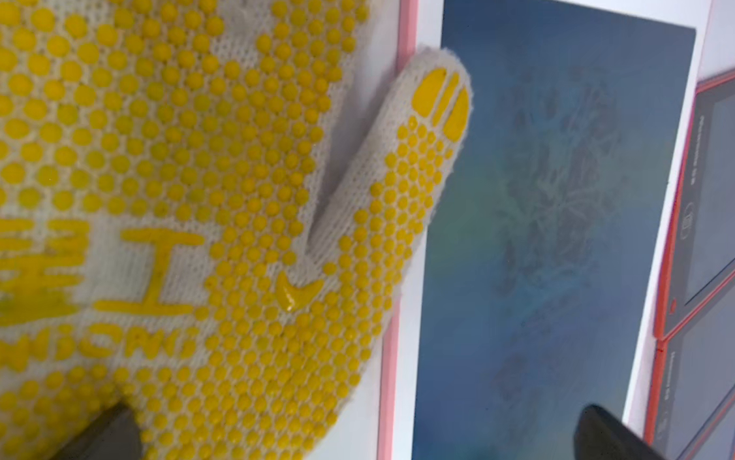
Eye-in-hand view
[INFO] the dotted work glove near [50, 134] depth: 6.7 cm.
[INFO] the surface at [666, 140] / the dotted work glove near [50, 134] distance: 23.2 cm.
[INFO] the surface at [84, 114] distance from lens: 6.8 cm.
